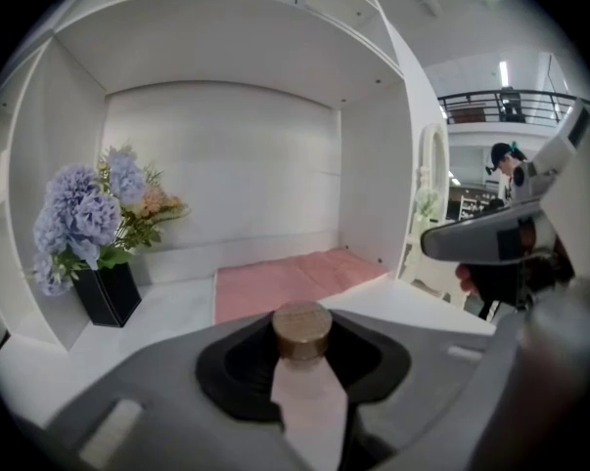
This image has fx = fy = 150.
**Question:** Say the depth of the white shelf alcove seen at [230, 155].
**Answer:** 31.5 cm

**Question:** How far does the camera sit from the surface at [379, 113]?
**Answer:** 29.4 cm

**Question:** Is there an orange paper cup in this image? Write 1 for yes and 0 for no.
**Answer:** 0

**Question:** Compute the depth of the surface at [247, 203] in camera coordinates.
**Answer:** 35.8 cm

